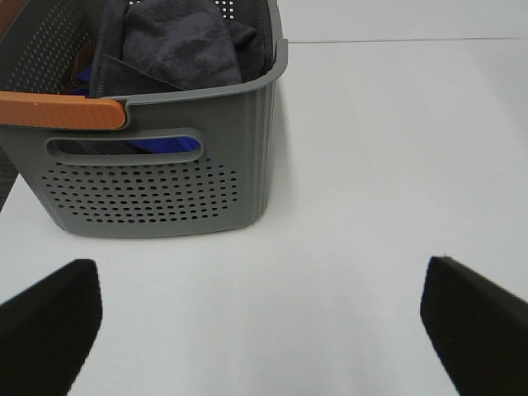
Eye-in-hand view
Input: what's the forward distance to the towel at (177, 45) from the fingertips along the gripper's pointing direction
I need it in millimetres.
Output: 412 mm ahead.
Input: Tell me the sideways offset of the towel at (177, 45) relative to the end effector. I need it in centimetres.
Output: About 9.5 cm to the left, I think.
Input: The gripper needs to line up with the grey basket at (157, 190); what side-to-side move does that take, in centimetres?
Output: Estimate: 9.0 cm to the left.
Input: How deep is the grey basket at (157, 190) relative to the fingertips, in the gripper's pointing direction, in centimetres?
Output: I'd say 23.7 cm.
